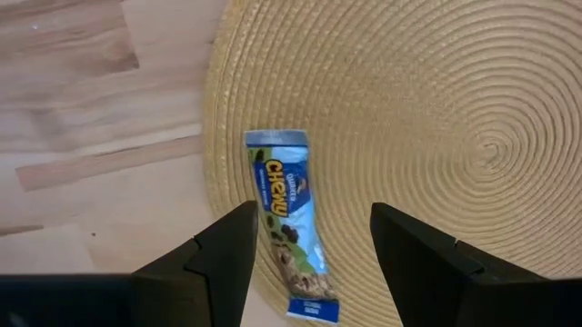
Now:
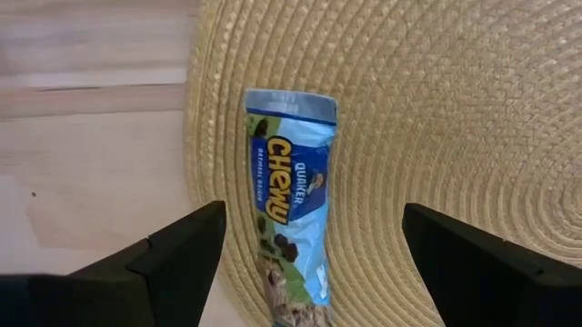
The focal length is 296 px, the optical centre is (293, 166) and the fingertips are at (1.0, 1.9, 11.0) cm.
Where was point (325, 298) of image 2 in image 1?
[323, 268]
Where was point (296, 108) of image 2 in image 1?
[280, 139]
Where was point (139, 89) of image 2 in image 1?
[168, 143]
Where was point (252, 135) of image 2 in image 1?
[253, 162]
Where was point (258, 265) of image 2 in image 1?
[272, 253]
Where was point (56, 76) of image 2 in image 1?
[107, 144]
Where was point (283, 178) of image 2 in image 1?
[280, 186]
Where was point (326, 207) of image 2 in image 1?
[312, 200]
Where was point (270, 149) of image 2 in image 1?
[268, 168]
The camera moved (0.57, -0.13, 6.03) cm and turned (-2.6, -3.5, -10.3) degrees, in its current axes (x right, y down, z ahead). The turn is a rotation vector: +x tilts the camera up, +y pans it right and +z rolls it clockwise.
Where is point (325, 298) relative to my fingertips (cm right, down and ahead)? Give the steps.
Same point in image 1: (323, 268)
Lens distortion: small
With the camera's turn undone = (323, 268) rotated by (2.6, 3.5, 10.3) degrees = (323, 259)
Parallax in y = 259 - 298 = -39 px
Pixels from centre = 259 - 166 = 93 px
Depth = (focal length · move down - pixels from centre · move ahead) / parallax = (296 · (-0.13) - 93 · 6.03) / (-39) = (-38.48 - 560.79) / (-39) = -599.27 / (-39) = 15.4 cm
Right of the camera = (x - centre x) · depth / focal length = (325 - 293) · 15.4 / 296 = 1.7 cm
Down from the camera = (y - centre y) · depth / focal length = (298 - 166) · 15.4 / 296 = 6.9 cm
Offset = (right, down, depth) - fingertips = (1.7, 6.9, 15.4) - (1.0, 1.9, 11.0) = (0.7, 5.0, 4.4) cm
Between the fingers? no
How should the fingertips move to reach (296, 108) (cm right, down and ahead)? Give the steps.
Same point in image 1: (280, 139)
Lens distortion: small
With the camera's turn undone = (280, 139) rotated by (2.6, 3.5, 10.3) degrees = (304, 125)
Parallax in y = 125 - 108 = 17 px
Pixels from centre = 125 - 166 = -41 px
Depth = (focal length · move down - pixels from centre · move ahead) / parallax = (296 · (-0.13) - (-41) · 6.03) / 17 = (-38.48 - (-247.23)) / 17 = 208.75 / 17 = 12.3 cm
Right of the camera = (x - centre x) · depth / focal length = (296 - 293) · 12.3 / 296 = 0.1 cm
Down from the camera = (y - centre y) · depth / focal length = (108 - 166) · 12.3 / 296 = -2.4 cm
Offset = (right, down, depth) - fingertips = (0.1, -2.4, 12.3) - (1.0, 1.9, 11.0) = (-0.9, -4.3, 1.3) cm
Between the fingers? no
